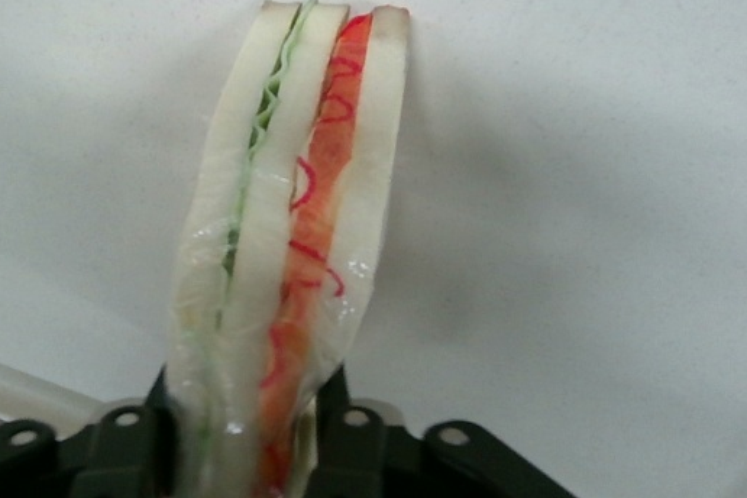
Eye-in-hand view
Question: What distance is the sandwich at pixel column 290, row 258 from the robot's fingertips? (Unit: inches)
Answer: 2.0 in

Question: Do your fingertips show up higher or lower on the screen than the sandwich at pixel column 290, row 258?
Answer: lower

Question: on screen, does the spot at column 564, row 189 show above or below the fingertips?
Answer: above

